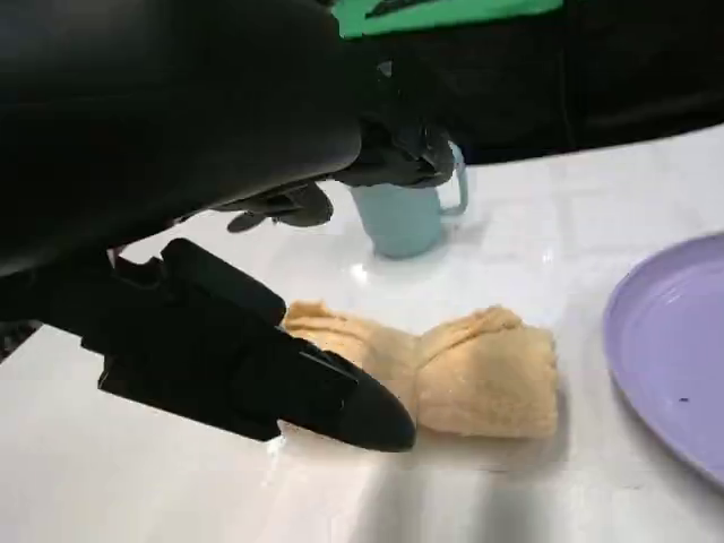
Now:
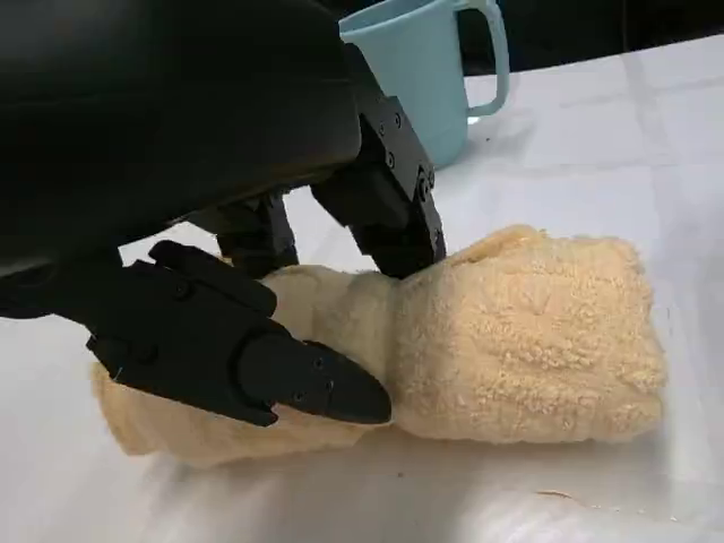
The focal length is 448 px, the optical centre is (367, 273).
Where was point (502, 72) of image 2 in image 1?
[464, 181]
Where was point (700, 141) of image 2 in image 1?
[595, 239]
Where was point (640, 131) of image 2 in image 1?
[559, 228]
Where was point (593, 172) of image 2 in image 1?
[527, 260]
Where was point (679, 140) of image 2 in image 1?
[582, 237]
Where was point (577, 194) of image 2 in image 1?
[516, 276]
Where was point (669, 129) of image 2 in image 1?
[577, 228]
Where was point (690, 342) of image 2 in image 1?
[575, 377]
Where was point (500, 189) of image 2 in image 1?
[465, 270]
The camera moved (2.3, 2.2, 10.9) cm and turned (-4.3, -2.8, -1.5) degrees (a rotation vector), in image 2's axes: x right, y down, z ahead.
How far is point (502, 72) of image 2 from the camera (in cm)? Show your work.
Same point in image 1: (464, 181)
Lens distortion: small
With the camera's turn undone = (464, 181) rotated by (4.3, 2.8, 1.5) degrees = (492, 147)
Shift in y = 147 - 72 = 75 px
Pixels from centre = 147 - 273 = -126 px
Depth = (focal length · move down - pixels from centre · move ahead) / shift = (448 · 2.2 - (-126) · 10.9) / 75 = (985.6 - (-1373.4)) / 75 = 2359 / 75 = 31.5 cm
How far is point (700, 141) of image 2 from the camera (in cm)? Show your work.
Same point in image 1: (595, 239)
Lens distortion: small
With the camera's turn undone = (595, 239) rotated by (4.3, 2.8, 1.5) degrees = (627, 210)
Shift in x = 627 - 700 = -73 px
Pixels from centre = 627 - 367 = 260 px
Depth = (focal length · move right - pixels from centre · move ahead) / shift = (448 · 2.3 - 260 · 10.9) / (-73) = (1030.4 - 2834) / (-73) = -1803.6 / (-73) = 24.7 cm
